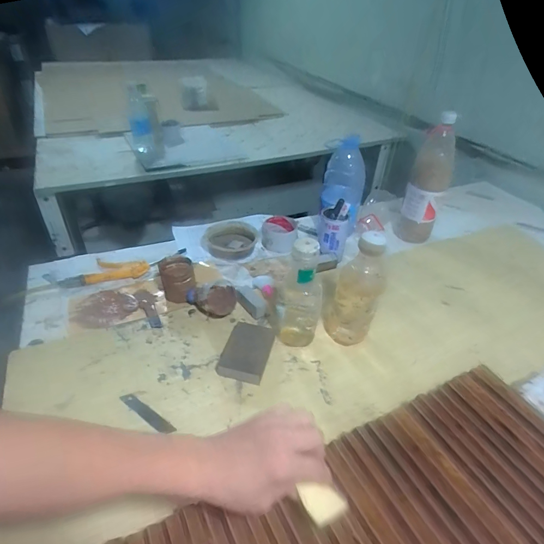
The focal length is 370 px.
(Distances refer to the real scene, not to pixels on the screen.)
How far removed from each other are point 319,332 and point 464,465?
0.29m

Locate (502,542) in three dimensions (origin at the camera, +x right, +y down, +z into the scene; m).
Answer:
(0.235, 0.277, 0.377)

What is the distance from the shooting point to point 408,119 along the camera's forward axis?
135.8 cm

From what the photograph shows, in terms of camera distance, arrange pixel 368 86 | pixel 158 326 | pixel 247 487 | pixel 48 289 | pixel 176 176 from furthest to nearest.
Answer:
pixel 368 86 > pixel 176 176 > pixel 48 289 > pixel 158 326 > pixel 247 487

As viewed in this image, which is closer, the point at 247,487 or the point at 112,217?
the point at 247,487

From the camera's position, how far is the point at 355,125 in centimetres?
144.2

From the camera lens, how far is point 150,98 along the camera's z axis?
1.25 meters

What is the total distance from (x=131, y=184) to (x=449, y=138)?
0.91 m

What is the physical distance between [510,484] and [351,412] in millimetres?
201

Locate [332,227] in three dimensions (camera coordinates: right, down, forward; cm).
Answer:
(13.0, -9.6, 78.4)

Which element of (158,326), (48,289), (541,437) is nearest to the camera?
(541,437)

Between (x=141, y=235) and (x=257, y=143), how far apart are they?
68.1 centimetres

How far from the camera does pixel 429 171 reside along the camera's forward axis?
2.655 ft

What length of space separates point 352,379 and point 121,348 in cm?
38.9

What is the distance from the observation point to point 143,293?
2.452 ft

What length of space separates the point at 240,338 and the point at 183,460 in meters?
0.27

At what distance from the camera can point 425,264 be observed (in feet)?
2.67

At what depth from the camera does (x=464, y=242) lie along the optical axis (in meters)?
0.88

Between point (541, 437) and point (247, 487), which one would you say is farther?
point (541, 437)

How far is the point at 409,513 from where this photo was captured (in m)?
0.40

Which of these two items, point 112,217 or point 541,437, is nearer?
point 541,437

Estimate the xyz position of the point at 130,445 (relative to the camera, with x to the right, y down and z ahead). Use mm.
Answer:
(-126, 154, 327)

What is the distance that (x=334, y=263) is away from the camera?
804mm
